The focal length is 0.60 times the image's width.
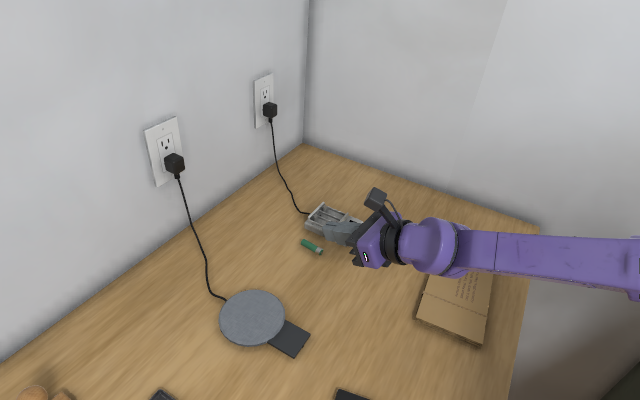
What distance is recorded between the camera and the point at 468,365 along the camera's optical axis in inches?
24.30

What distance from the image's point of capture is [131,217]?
0.69 m

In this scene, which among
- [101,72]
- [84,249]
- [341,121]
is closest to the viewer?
[101,72]

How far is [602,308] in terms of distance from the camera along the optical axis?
0.94m

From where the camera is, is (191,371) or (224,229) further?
(224,229)

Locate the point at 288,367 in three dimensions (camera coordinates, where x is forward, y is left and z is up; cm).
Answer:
(59.4, 4.8, -25.4)

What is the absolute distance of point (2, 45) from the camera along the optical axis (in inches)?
17.28

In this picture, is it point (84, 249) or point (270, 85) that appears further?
point (270, 85)

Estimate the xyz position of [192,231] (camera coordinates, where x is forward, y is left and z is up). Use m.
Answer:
(0.815, 0.265, -0.065)

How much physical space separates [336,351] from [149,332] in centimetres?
29.9

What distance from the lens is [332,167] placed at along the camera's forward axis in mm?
1050

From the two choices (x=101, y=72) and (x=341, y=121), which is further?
(x=341, y=121)

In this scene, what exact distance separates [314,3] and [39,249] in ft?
2.48

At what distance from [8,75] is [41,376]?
16.12 inches

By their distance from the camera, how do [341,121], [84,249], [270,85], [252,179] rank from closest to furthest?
1. [84,249]
2. [270,85]
3. [252,179]
4. [341,121]

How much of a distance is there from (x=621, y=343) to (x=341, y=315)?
774 mm

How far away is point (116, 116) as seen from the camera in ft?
1.95

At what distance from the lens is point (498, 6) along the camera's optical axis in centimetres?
74.4

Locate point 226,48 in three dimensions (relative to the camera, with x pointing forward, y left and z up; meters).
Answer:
(0.746, 0.178, 0.288)

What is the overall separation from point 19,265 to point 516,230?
3.061 ft

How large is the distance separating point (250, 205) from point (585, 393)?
1.06 m

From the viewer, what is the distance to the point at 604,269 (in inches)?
15.83

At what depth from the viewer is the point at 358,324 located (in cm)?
66.3
